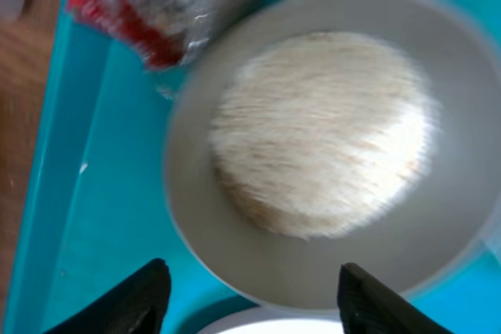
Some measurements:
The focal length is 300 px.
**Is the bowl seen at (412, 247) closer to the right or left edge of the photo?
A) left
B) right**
B) right

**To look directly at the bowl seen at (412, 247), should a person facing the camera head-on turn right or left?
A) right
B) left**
B) left

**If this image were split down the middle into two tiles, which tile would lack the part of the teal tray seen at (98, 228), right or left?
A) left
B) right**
B) right

